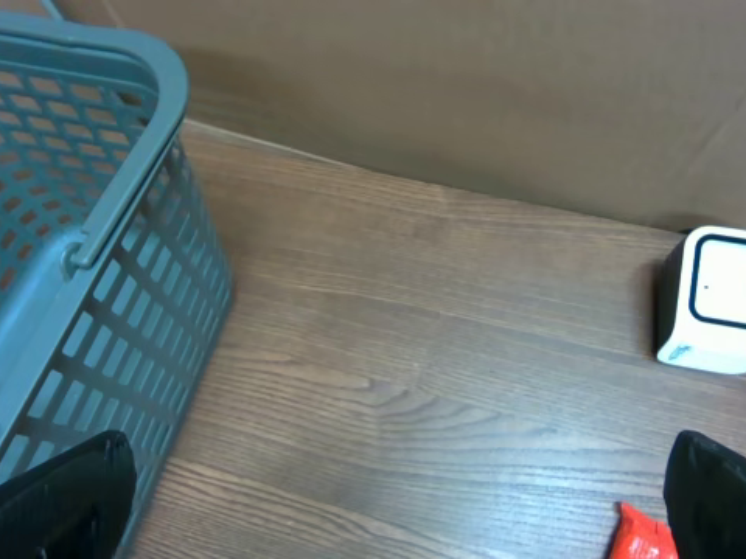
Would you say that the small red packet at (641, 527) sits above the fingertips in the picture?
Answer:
No.
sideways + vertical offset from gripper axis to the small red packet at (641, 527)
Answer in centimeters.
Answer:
In the gripper's own frame, pointing the fingers straight at the small red packet at (641, 527) calls for a shift of 21.9 cm to the right and 31.7 cm down.
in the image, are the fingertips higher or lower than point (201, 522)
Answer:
In the image, the fingertips appear higher than point (201, 522).
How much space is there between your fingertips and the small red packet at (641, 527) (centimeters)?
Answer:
Distance is 44.9 cm.
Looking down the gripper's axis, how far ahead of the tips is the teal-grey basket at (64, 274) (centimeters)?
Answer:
Approximately 17.9 cm.
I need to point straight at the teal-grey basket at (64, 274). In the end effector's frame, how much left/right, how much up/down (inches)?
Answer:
The alignment correction needed for the teal-grey basket at (64, 274) in the end effector's frame is 7.1 in to the left and 1.8 in down.
